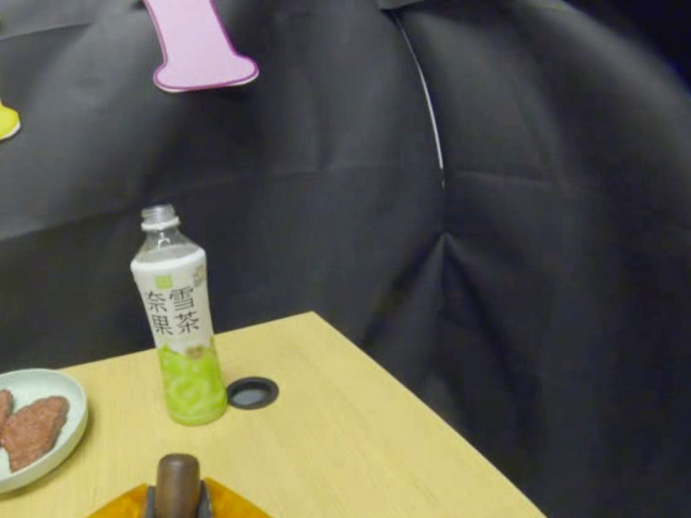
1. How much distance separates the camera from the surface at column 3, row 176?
Approximately 39.1 cm
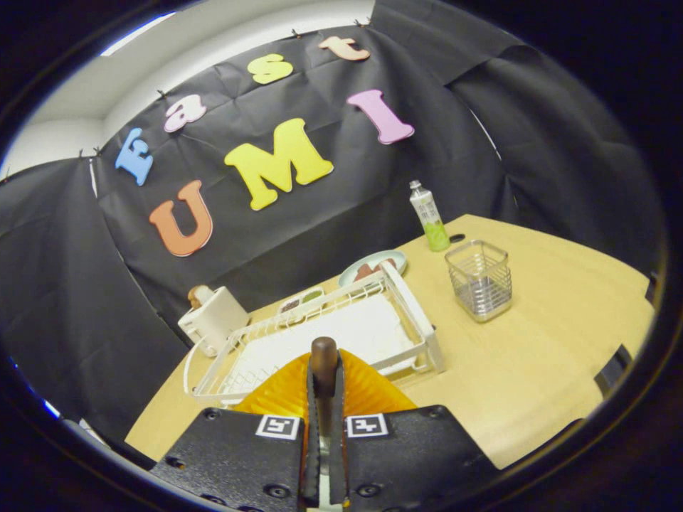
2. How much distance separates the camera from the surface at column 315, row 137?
Approximately 76.6 cm
